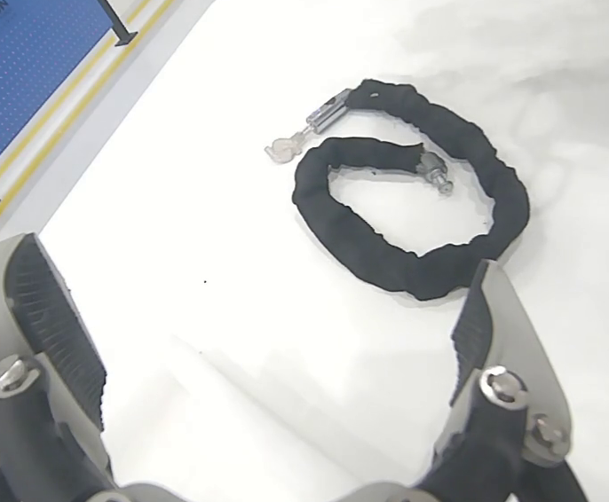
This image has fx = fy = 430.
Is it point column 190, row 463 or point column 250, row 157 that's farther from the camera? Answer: point column 250, row 157
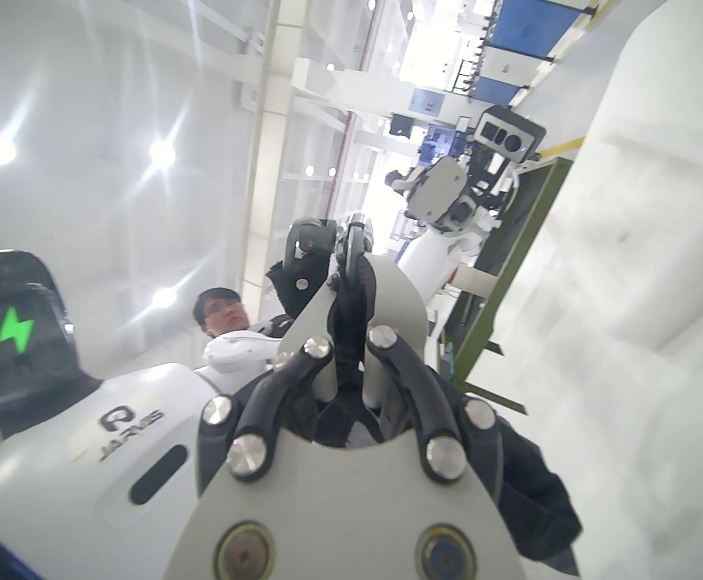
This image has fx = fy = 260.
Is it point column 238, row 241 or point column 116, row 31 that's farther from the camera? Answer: point column 238, row 241
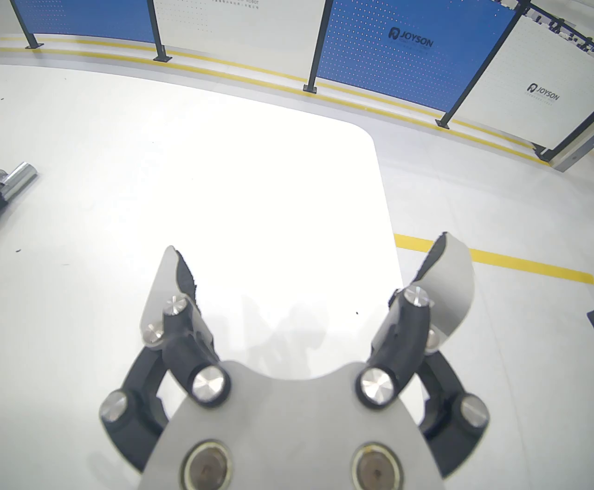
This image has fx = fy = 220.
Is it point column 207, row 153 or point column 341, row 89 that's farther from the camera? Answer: point column 341, row 89
